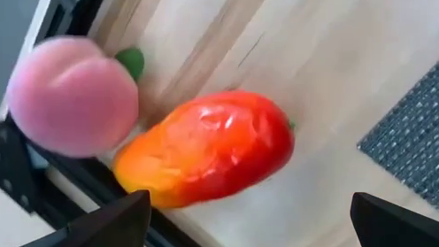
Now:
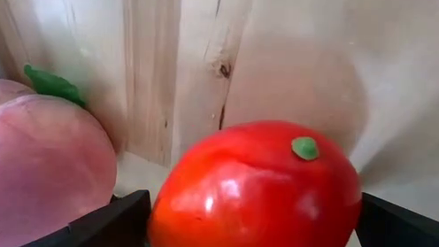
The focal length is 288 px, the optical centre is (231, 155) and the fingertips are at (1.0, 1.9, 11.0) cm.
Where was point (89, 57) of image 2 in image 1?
[158, 62]
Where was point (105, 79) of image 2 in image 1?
[158, 76]
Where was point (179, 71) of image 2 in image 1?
[204, 86]
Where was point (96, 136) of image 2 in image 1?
[133, 99]
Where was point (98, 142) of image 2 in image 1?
[133, 103]
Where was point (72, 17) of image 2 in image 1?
[164, 39]
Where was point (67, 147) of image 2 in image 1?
[118, 96]
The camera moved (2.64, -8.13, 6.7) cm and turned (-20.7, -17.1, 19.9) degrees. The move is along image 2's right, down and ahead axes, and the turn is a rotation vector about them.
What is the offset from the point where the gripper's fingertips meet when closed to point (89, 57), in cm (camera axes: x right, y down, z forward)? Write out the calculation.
Match in image 1: (158, 62)
Lens distortion: small
With the camera's turn undone = (158, 62) rotated by (20.7, 17.1, -19.9) degrees = (189, -42)
Disparity in x = 189 - 89 = 100 px
Pixels from centre = 189 - 231 = -42 px
Depth = (focal length * move right - pixels from centre * move ahead) / disparity = (288 * 2.64 - (-42) * 6.7) / 100 = (760.32 - (-281.4)) / 100 = 1041.72 / 100 = 10.4 cm
Right of the camera = (x - centre x) * depth / focal length = (89 - 231) * 10.4 / 288 = -5.1 cm
Down from the camera = (y - centre y) * depth / focal length = (57 - 155) * 10.4 / 288 = -3.5 cm
From the fingertips = (right, down, depth) - fingertips = (-5.1, -3.5, 10.4) - (1.0, 1.9, 11.0) = (-6.1, -5.4, -0.6) cm
Would closing now pinch that exact spot? no
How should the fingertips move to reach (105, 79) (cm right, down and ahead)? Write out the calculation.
Match in image 1: (158, 76)
Lens distortion: small
With the camera's turn undone = (158, 76) rotated by (20.7, 17.1, -19.9) degrees = (195, -25)
Disparity in y = -25 - 79 = -104 px
Pixels from centre = -25 - 155 = -180 px
Depth = (focal length * move down - pixels from centre * move ahead) / disparity = (288 * (-8.13) - (-180) * 6.7) / (-104) = (-2341.44 - (-1206)) / (-104) = -1135.44 / (-104) = 10.9 cm
Right of the camera = (x - centre x) * depth / focal length = (105 - 231) * 10.9 / 288 = -4.8 cm
Down from the camera = (y - centre y) * depth / focal length = (79 - 155) * 10.9 / 288 = -2.9 cm
From the fingertips = (right, down, depth) - fingertips = (-4.8, -2.9, 10.9) - (1.0, 1.9, 11.0) = (-5.8, -4.8, -0.1) cm
Would closing now pinch that exact spot? no
